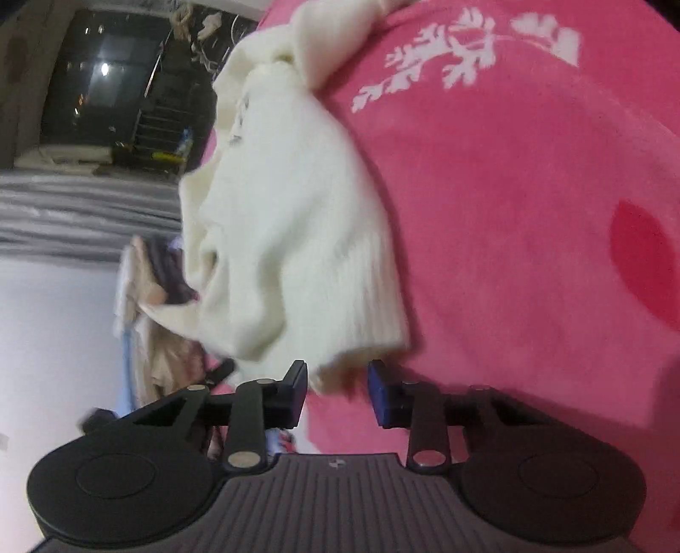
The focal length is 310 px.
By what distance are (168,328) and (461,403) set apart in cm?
53.2

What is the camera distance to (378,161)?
186 mm

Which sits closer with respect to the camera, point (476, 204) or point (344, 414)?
point (476, 204)

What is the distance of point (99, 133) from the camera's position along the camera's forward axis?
224.2 cm

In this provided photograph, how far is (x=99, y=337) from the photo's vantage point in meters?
1.387

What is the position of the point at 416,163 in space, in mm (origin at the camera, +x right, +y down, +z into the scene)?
(42, -70, 160)

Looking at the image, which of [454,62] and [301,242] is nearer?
[454,62]

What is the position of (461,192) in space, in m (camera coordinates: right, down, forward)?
(0.057, -0.047, 0.135)

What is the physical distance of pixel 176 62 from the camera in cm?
221.3

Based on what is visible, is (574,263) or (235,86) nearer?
(574,263)

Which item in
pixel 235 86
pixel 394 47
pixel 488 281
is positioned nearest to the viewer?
pixel 488 281

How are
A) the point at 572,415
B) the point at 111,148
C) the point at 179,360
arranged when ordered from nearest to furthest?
the point at 572,415 → the point at 179,360 → the point at 111,148

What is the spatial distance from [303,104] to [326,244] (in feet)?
0.421

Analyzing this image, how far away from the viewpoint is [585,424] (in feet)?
0.265

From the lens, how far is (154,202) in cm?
154.2

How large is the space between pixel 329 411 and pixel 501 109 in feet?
0.681

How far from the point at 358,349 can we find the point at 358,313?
1.9 cm

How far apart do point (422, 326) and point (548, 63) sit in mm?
143

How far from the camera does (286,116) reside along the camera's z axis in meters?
0.224

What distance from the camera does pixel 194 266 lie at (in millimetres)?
432

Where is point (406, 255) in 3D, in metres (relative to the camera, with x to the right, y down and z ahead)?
(0.035, -0.019, 0.162)

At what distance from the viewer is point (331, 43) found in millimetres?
201

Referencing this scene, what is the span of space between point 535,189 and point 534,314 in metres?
0.049
